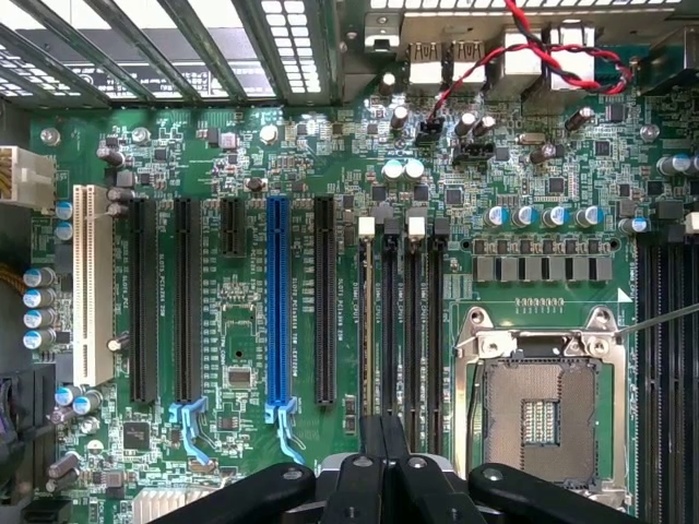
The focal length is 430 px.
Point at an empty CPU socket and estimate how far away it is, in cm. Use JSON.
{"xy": [541, 409], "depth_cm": 19.3}
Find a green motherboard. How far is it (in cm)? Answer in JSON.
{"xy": [247, 328], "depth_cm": 19.7}
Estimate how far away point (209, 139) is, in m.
0.20
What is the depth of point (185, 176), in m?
0.20
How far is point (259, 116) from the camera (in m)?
0.20
